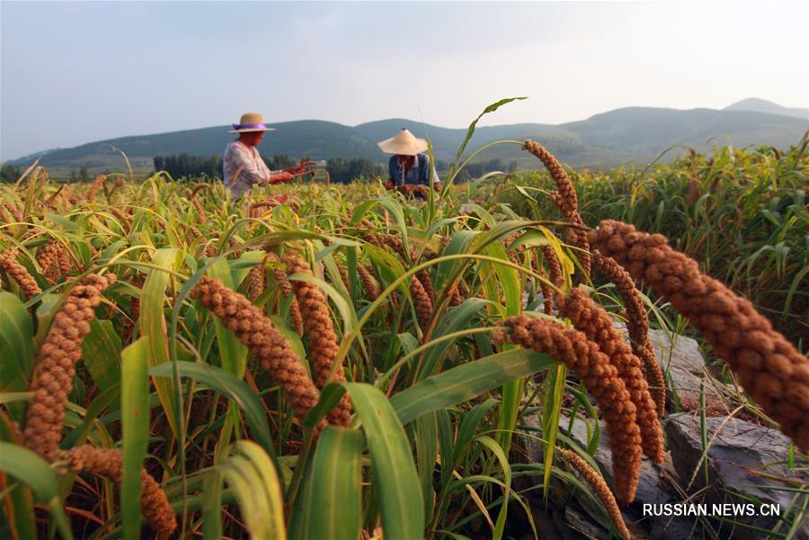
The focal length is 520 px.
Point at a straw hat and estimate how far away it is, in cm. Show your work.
Location: (251, 124)
Edge pixels: (230, 124), (274, 128)
Apparent span = √((274 − 230)² + (128 − 124)²) = 44 px
True span ≈ 36.6 cm
Distance from the camera = focal length × true span / apparent span = 520 × 36.6 / 44 = 432.5 cm
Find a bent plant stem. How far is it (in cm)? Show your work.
Location: (403, 280)
Edge pixels: (329, 375), (505, 260)
Apparent span = √((505 − 329)² + (375 − 260)²) = 210 px
True span ≈ 20.5 cm
Distance from the camera = focal length × true span / apparent span = 520 × 20.5 / 210 = 50.8 cm
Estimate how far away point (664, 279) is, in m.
0.438
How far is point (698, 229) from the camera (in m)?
2.735
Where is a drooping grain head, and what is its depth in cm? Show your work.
Location: (60, 365)
Edge pixels: (33, 450), (89, 275)
Apparent span = √((89 − 33)² + (450 − 275)²) = 184 px
True span ≈ 16.2 cm
Distance from the camera = focal length × true span / apparent span = 520 × 16.2 / 184 = 45.8 cm
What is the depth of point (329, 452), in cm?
46.6
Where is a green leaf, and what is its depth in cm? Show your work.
Location: (158, 327)
Edge pixels: (155, 253), (176, 435)
Apparent span = √((176 − 155)² + (435 − 253)²) = 183 px
True span ≈ 22.8 cm
Distance from the camera = focal length × true span / apparent span = 520 × 22.8 / 183 = 64.8 cm
